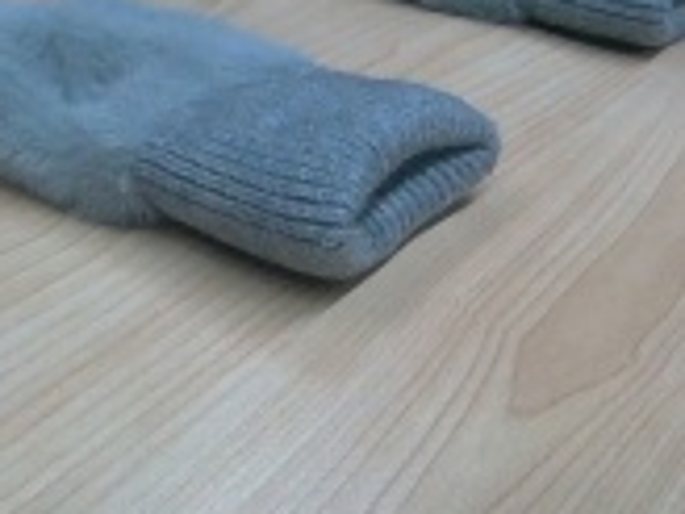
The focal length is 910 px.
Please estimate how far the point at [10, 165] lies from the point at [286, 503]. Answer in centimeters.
About 13.5 cm apart.
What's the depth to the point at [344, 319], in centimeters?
It's roughly 21.3 cm from the lens.
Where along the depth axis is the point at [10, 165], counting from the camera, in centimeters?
Around 24.9 cm.
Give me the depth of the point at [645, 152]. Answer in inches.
Depth: 11.4 in.
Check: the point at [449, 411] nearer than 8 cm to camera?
no
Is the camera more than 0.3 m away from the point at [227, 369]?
no
